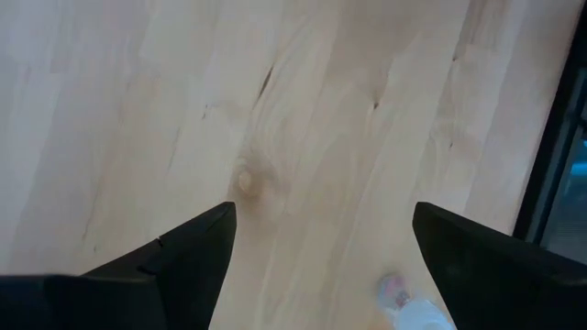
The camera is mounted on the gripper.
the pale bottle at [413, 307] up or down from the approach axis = Down
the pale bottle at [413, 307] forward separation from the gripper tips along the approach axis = 5.4 centimetres
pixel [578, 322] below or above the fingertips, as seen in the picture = Below
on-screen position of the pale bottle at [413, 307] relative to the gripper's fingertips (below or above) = Below
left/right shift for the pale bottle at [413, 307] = Right: 6.6 centimetres
